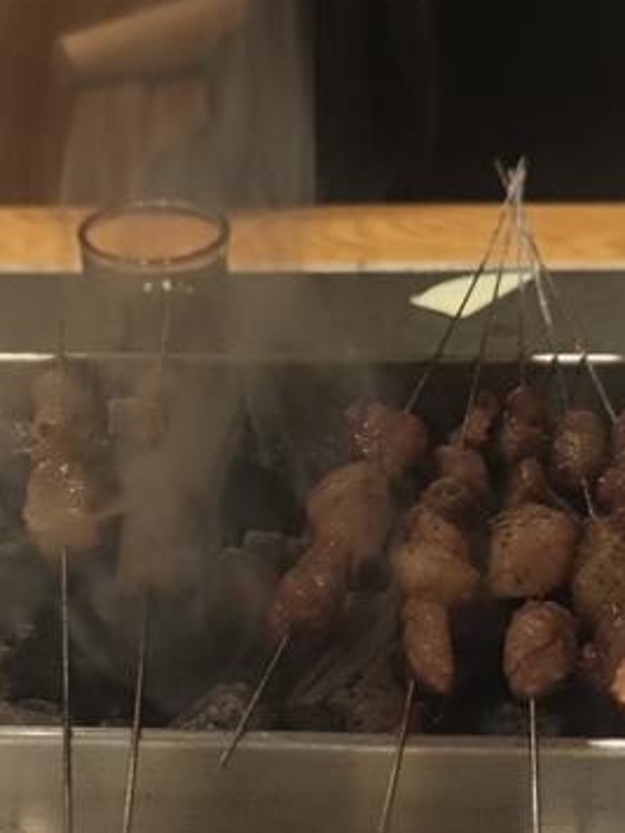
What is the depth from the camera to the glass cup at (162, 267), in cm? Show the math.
Edge pixels: (81, 271), (227, 271)
True size across the view ≈ 6.7 cm
Apparent size = 227 − 81 = 146 px
Focal length ≈ 1220 px
Distance from the camera = focal length × true size / apparent size = 1220 × 6.7 / 146 = 56.0 cm
